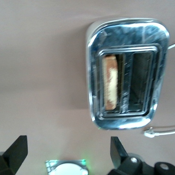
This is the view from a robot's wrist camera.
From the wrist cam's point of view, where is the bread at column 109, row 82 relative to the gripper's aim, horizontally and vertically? Adjust 6.6 centimetres to the right and 6.0 centimetres up.
